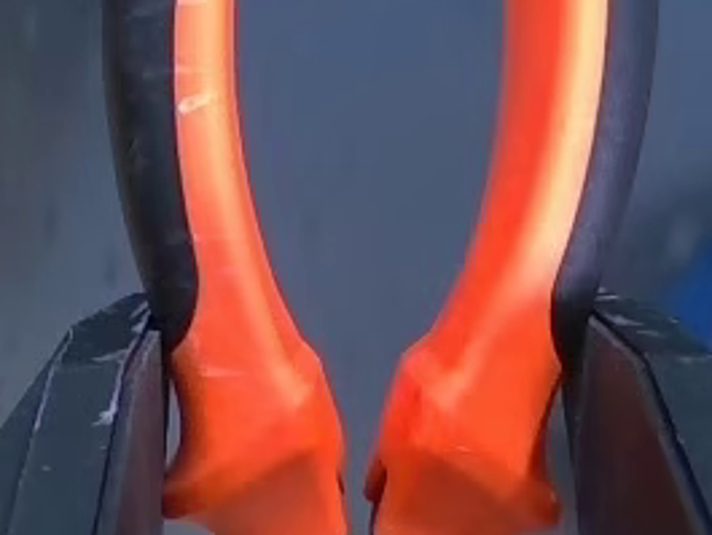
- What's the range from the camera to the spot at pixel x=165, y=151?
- 0.104 meters
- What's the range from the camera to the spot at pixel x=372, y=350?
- 0.266 meters
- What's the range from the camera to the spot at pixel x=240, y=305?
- 0.108 meters
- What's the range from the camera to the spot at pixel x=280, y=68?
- 0.254 meters
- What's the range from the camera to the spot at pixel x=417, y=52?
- 0.236 meters
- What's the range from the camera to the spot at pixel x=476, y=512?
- 0.112 meters
